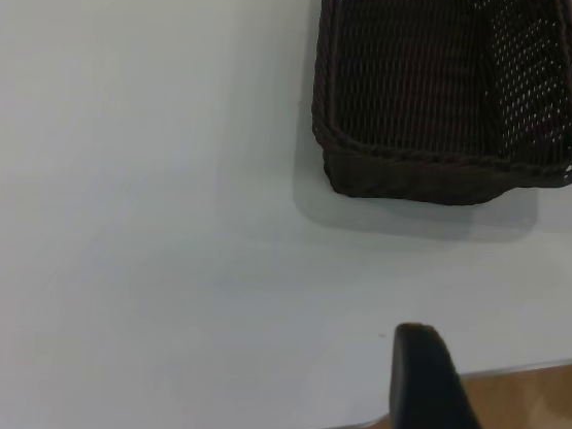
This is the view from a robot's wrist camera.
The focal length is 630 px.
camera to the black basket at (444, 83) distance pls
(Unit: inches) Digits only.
22.6
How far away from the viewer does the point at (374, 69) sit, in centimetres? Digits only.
57.8
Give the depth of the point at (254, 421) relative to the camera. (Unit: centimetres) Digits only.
45.0
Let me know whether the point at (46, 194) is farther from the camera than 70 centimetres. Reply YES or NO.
NO.
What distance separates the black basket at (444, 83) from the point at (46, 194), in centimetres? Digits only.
35.9
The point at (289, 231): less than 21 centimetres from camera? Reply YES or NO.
NO.
